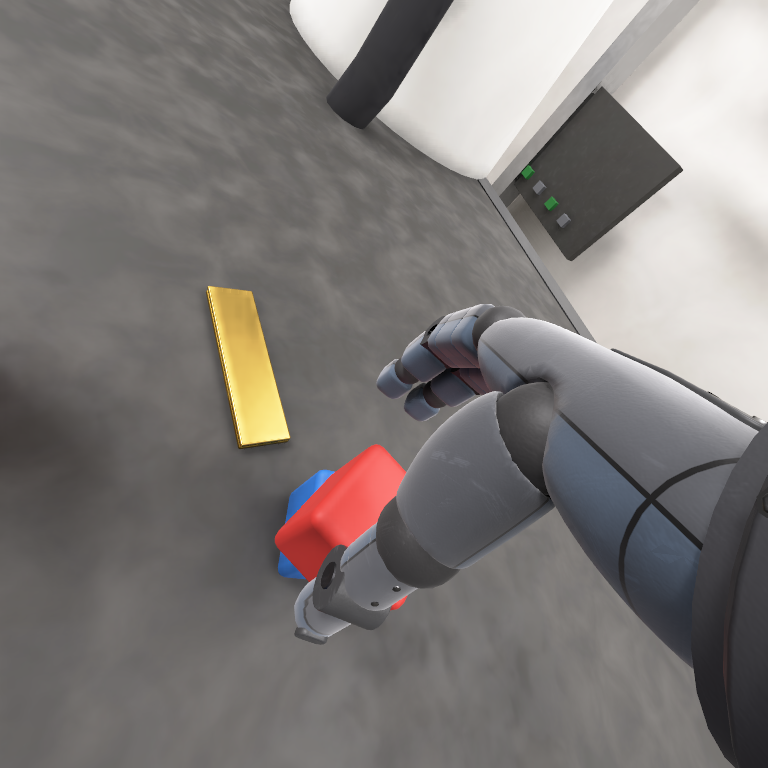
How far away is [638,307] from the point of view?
1871 mm

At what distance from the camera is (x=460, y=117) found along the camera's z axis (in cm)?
69.9

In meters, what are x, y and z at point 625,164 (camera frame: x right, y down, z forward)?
(1.137, -1.033, 1.687)

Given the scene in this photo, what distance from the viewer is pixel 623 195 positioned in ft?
5.570

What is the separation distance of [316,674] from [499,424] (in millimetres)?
199

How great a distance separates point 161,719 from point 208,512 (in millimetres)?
86

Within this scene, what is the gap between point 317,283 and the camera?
35.2cm

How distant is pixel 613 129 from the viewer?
67.67 inches

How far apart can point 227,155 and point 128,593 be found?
1.314 ft

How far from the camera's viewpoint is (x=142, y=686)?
0.156m

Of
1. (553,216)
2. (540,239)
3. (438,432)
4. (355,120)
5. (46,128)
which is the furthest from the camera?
(540,239)

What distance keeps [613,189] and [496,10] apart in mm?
1509

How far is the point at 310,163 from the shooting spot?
46.4 cm

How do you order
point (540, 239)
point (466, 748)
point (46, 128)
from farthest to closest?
point (540, 239) > point (46, 128) > point (466, 748)

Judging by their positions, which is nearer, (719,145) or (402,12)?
(402,12)

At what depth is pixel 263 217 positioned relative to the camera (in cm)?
35.8

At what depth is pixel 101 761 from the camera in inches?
5.50

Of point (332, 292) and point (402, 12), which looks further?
point (402, 12)

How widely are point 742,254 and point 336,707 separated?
2233 mm

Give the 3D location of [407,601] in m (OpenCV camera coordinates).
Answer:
(0.016, 0.146, 0.240)

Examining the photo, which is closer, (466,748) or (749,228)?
(466,748)

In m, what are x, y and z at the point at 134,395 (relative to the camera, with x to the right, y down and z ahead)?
(-0.148, 0.007, 0.212)

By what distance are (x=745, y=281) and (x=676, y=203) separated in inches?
19.18
